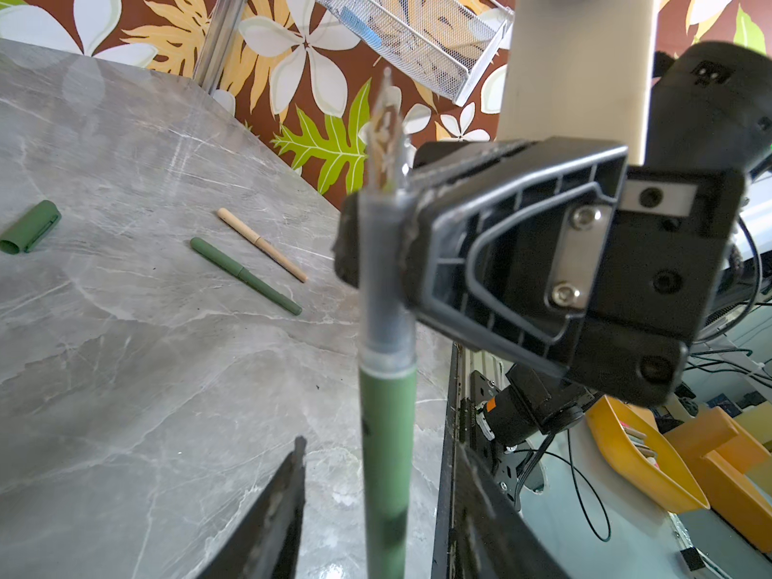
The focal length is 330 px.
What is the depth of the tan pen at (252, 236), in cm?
40.7
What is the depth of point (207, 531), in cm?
20.6
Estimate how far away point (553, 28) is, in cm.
10.8
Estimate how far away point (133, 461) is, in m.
0.206
